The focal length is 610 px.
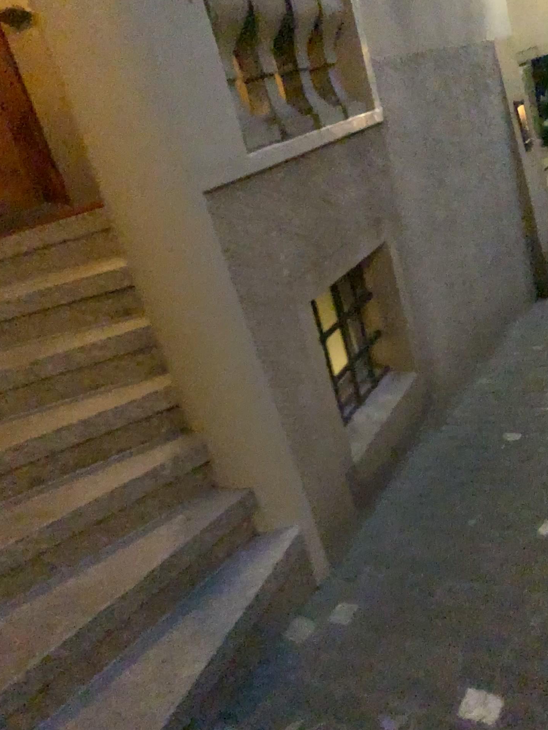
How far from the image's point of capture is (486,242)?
461cm

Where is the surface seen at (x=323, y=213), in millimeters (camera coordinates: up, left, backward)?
(591, -191, -2385)

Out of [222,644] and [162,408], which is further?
[162,408]

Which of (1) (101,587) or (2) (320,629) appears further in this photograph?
(2) (320,629)

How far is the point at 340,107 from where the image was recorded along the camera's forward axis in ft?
8.71

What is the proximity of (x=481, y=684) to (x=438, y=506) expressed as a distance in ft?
3.04

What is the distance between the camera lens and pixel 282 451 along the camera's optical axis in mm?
2012

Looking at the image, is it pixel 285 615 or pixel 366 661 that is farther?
pixel 285 615

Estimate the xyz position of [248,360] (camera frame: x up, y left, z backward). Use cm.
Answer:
(2, 8, -188)

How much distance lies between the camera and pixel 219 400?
6.09 ft

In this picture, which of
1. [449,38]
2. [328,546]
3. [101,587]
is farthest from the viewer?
[449,38]

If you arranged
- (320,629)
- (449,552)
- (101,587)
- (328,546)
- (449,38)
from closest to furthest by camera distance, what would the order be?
(101,587) < (320,629) < (449,552) < (328,546) < (449,38)

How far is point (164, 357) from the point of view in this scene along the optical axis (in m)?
1.88

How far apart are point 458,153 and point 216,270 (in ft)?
9.52

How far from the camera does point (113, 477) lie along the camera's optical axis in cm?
186

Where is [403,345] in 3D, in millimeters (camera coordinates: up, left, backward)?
(96, -642, -3041)

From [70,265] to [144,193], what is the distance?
0.86 m

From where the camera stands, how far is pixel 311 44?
2532 millimetres

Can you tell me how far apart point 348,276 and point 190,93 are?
4.57 feet

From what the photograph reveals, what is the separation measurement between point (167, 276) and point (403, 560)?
1.28m

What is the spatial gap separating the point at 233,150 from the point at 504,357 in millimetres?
2817

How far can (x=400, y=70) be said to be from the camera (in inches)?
126

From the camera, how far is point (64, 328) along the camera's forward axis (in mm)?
2185
